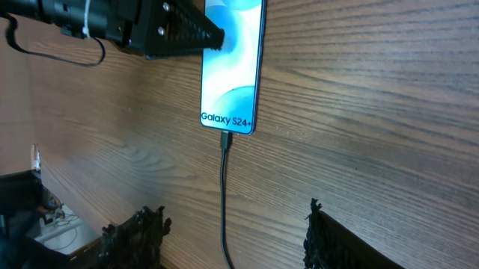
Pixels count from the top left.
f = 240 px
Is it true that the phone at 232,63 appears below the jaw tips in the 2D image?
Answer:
No.
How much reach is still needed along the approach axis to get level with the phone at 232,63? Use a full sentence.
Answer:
The approach depth from the fingertips to the phone at 232,63 is about 21.8 centimetres.
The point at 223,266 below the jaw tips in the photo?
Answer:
Yes.
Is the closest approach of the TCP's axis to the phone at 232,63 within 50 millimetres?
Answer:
yes
